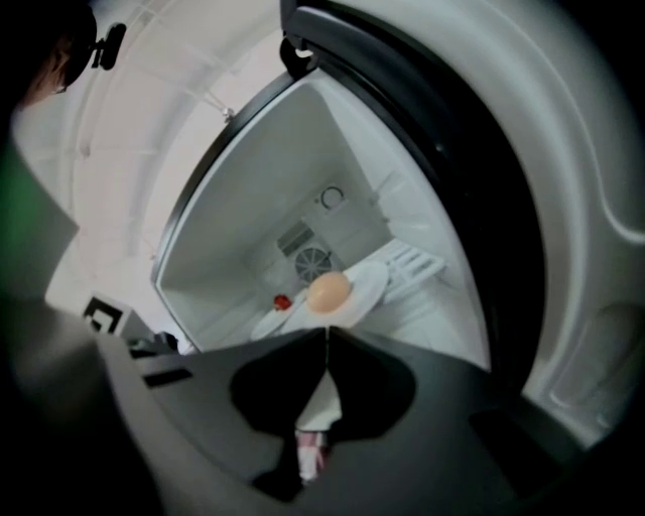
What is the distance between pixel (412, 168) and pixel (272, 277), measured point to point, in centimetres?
roughly 36.5 centimetres
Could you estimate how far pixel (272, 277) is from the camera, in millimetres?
Maybe 373 millimetres.
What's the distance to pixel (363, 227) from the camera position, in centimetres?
Maybe 30.6 centimetres.
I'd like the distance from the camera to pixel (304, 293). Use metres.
I'd say 0.312 metres.
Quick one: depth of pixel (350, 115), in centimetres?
Estimated at 9.4 centimetres.
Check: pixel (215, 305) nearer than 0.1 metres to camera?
no
